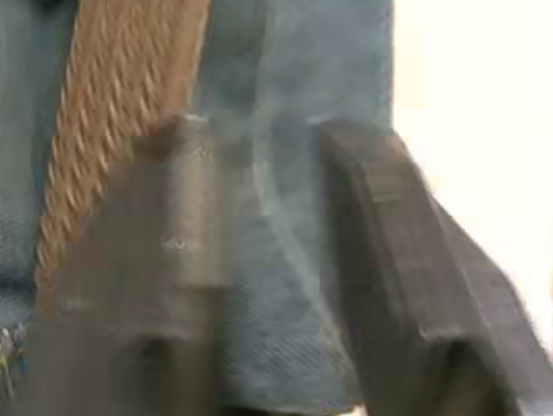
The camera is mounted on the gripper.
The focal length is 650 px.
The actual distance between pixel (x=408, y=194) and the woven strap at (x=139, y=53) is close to 5.8 cm.
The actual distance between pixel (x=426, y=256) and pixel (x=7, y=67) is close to 8.8 cm.
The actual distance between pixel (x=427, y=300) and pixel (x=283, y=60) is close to 8.1 cm.
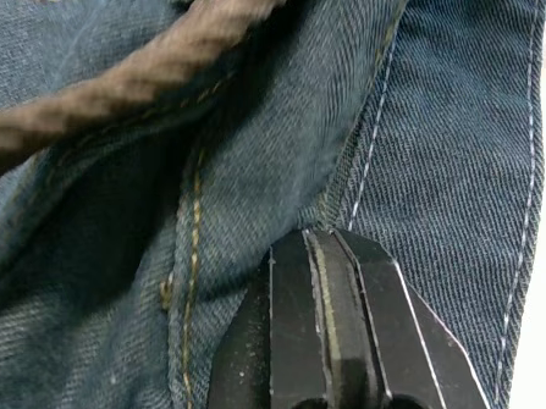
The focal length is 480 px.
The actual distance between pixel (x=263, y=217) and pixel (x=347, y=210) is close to 2.2 cm.
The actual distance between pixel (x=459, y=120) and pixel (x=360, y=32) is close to 3.4 cm.
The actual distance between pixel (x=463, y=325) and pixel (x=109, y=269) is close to 6.7 cm.
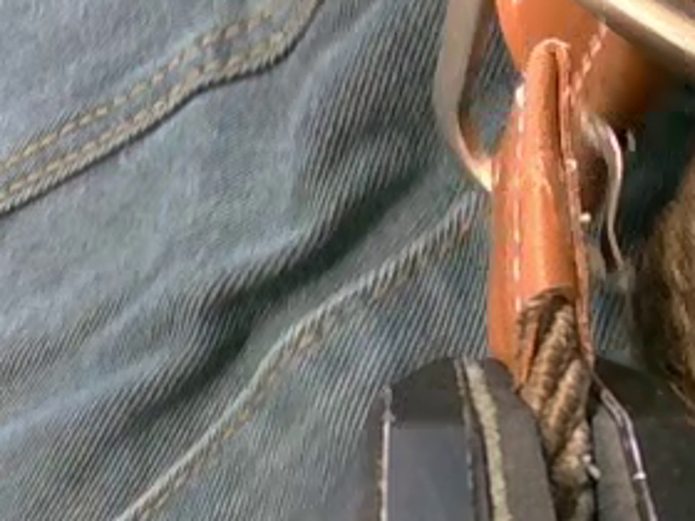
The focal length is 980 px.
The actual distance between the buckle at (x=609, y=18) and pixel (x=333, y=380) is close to 7.5 cm.
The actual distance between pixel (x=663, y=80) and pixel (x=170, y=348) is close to 9.8 cm.
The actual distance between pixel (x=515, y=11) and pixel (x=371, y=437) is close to 5.4 cm.
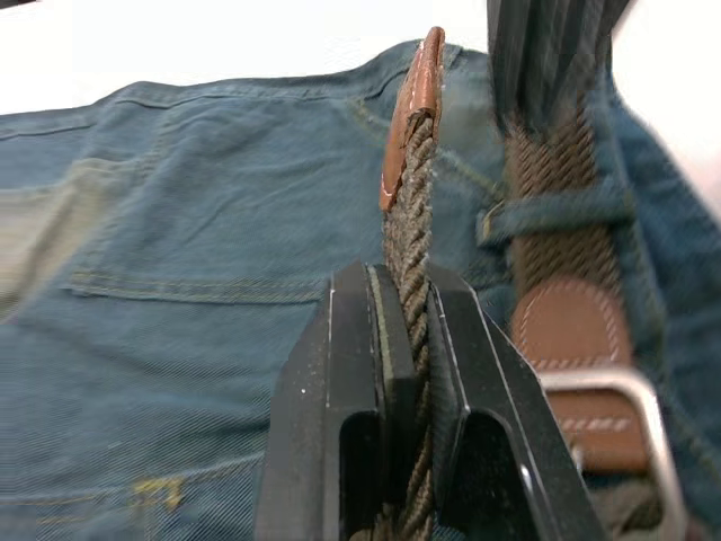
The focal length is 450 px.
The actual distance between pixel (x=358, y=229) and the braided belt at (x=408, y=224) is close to 13.3 cm.
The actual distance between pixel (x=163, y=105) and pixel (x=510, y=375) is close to 31.9 cm.
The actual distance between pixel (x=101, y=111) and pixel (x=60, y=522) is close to 28.4 cm.
